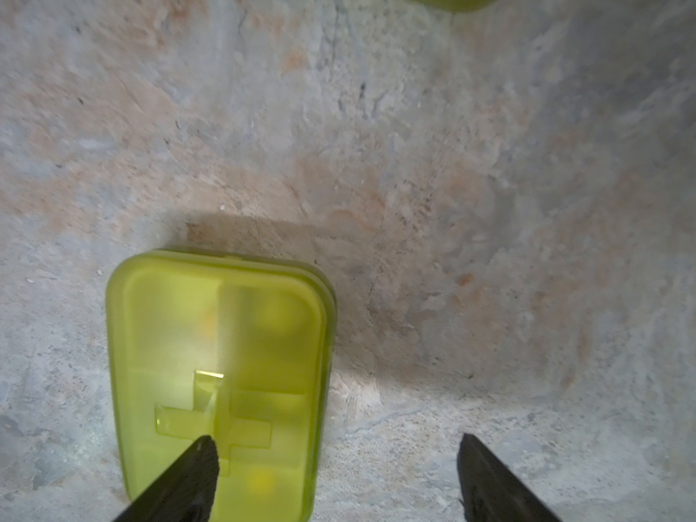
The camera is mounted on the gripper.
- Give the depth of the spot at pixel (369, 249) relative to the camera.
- 10.5 centimeters
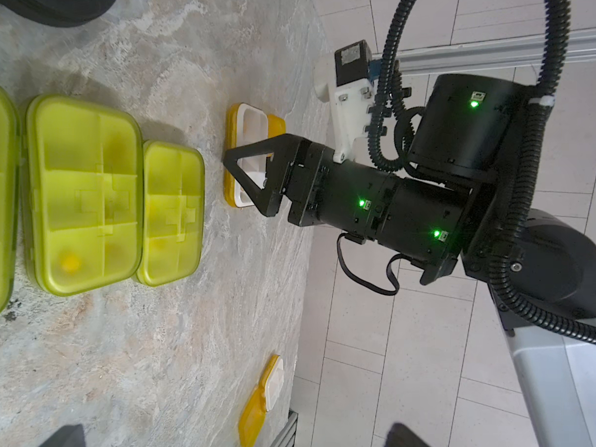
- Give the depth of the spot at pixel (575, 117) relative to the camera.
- 64.6 centimeters
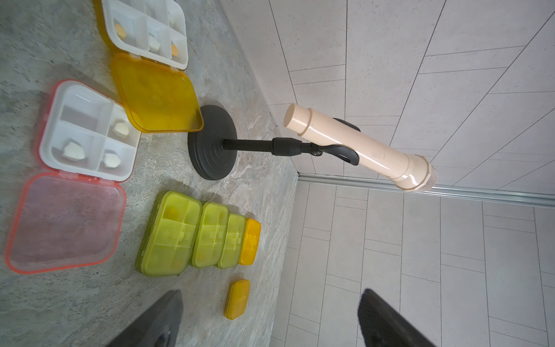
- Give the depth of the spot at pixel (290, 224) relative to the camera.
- 81.8 centimeters
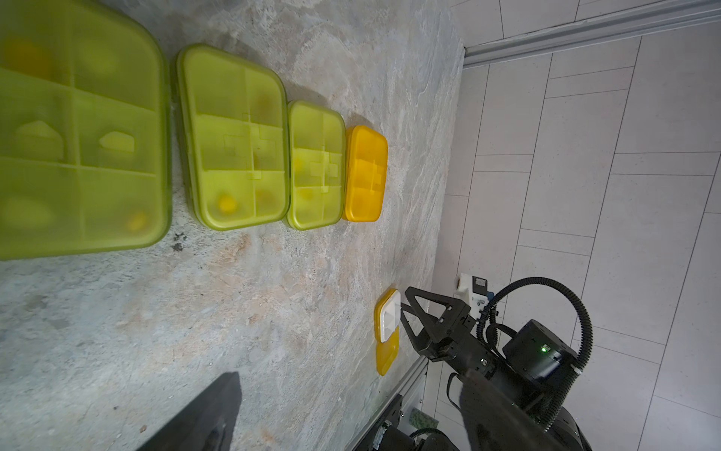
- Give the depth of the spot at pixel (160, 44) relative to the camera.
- 13.0 centimeters
